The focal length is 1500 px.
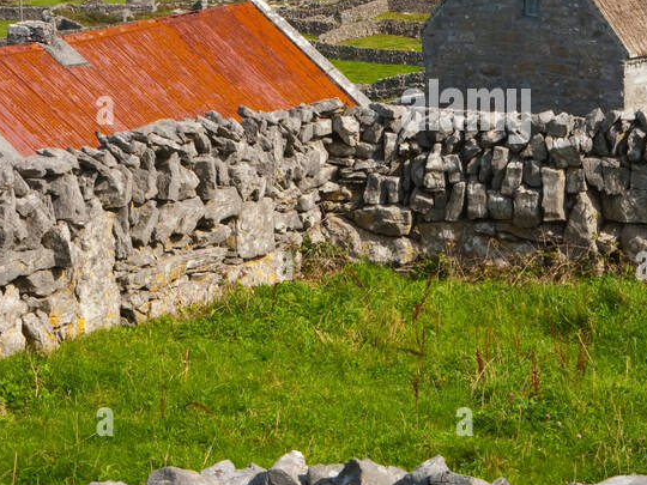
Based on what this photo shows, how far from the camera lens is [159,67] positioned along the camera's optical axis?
21.4 meters

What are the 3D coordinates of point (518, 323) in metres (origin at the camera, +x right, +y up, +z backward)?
(1.68, -0.71, -12.97)

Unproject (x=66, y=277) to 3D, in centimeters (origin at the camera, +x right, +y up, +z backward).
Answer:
(-218, -29, -1316)

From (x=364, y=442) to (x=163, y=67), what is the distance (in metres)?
12.4

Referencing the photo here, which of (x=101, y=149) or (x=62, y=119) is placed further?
(x=62, y=119)

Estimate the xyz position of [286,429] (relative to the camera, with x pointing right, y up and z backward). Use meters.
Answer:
(-0.24, -1.26, -10.29)

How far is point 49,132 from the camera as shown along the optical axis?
18.9m

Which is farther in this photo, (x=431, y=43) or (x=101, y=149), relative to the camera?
(x=431, y=43)

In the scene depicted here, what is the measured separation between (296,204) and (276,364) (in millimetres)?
3829

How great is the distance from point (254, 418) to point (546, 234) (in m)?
5.24

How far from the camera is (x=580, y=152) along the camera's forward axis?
1468 cm

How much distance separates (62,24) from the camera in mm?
78465

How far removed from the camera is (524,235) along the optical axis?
15048mm

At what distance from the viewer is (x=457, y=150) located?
15.4 m

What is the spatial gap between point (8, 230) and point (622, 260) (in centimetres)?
586

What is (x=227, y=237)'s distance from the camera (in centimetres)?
1476

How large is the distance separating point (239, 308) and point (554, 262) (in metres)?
3.15

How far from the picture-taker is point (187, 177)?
46.8 feet

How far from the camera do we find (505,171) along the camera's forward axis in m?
15.1

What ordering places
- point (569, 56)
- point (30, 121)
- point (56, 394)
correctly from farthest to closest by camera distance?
point (569, 56)
point (30, 121)
point (56, 394)

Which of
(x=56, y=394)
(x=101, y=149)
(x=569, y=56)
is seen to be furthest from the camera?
(x=569, y=56)

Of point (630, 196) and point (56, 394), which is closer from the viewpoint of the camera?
point (56, 394)

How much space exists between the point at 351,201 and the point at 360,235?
0.39 meters
